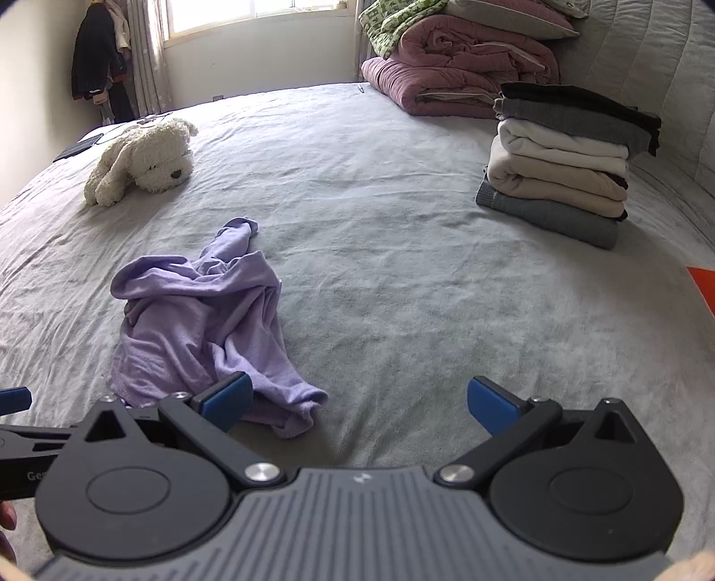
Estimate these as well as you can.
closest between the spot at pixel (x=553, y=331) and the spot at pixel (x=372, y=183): spot at pixel (x=553, y=331)
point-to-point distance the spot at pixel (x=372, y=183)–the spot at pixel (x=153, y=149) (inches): 15
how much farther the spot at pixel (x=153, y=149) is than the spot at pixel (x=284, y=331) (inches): 7
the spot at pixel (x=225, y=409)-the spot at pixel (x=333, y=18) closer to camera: spot at pixel (x=225, y=409)
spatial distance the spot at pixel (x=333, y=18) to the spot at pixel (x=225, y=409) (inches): 102
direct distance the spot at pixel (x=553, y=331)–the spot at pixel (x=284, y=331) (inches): 9
